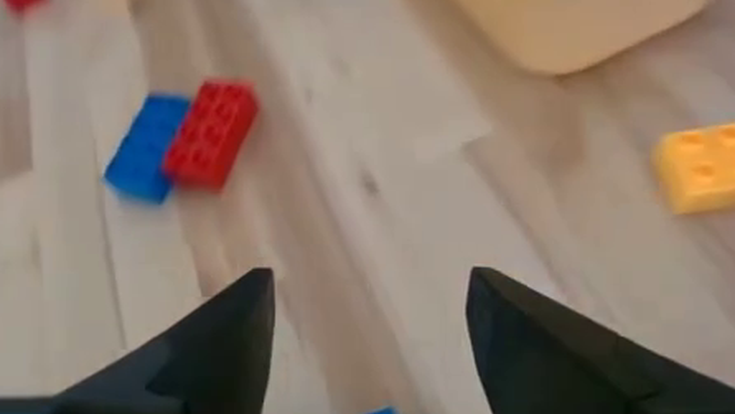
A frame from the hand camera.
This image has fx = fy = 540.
Between the surface at (587,12) and the surface at (251,282), the one that lies farther from the camera is the surface at (587,12).
The surface at (215,43) sits 35.5 cm from the camera.
A straight line from the surface at (211,27) to the surface at (587,12) would be 24.2 cm long.
The distance between the lens and the surface at (241,78) is 33.6 cm.
The scene depth at the surface at (269,169) is 29.7 cm.
Seen from the camera, of the surface at (595,403) and the surface at (211,27) the further one is the surface at (211,27).
